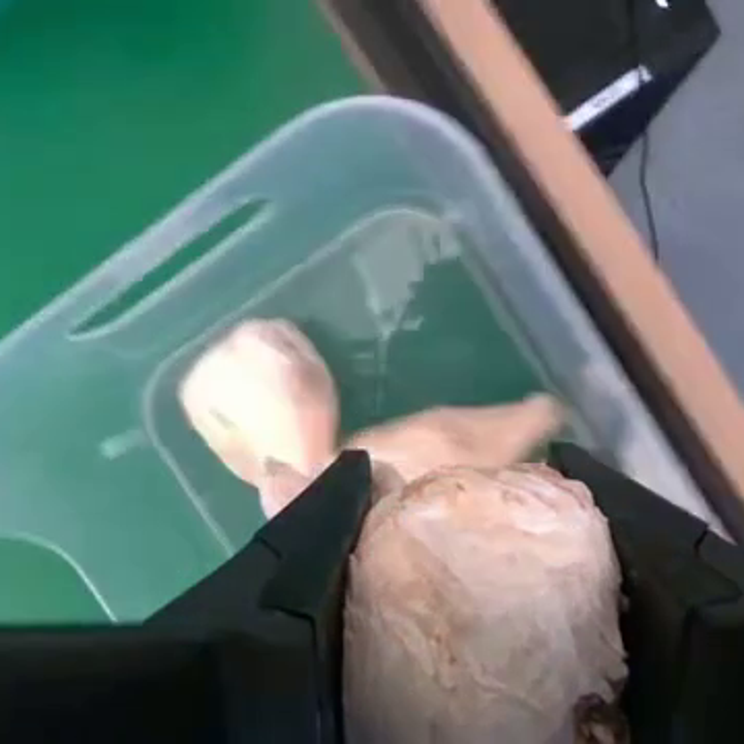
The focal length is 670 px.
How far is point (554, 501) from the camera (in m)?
0.076
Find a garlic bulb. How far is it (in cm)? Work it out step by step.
Position in the image: (257, 385)
Edge pixels: (214, 449), (321, 361)
Span in pixels = √((321 - 214)² + (449 - 361)²) = 139 px
Actual span ≈ 3.8 cm
Distance from the camera = focal length · actual span / span in pixels = 670 · 3.8 / 139 = 18.3 cm
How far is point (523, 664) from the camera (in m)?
0.067
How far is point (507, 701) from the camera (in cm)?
6.7
